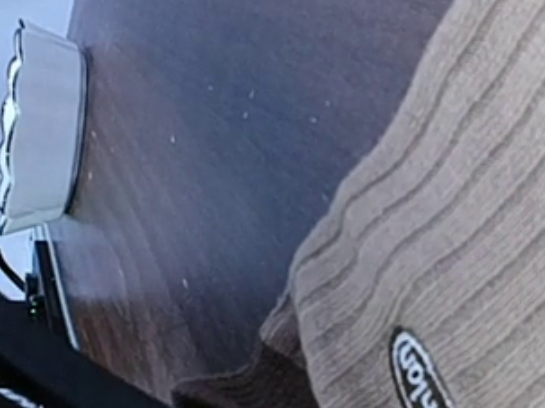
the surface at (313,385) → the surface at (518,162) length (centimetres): 5.6
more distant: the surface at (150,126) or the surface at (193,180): surface at (150,126)
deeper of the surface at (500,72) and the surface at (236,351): surface at (236,351)
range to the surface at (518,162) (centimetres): 6.9
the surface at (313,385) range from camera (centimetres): 10.4
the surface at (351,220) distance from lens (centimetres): 9.8
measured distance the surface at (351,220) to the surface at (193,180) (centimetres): 8.9
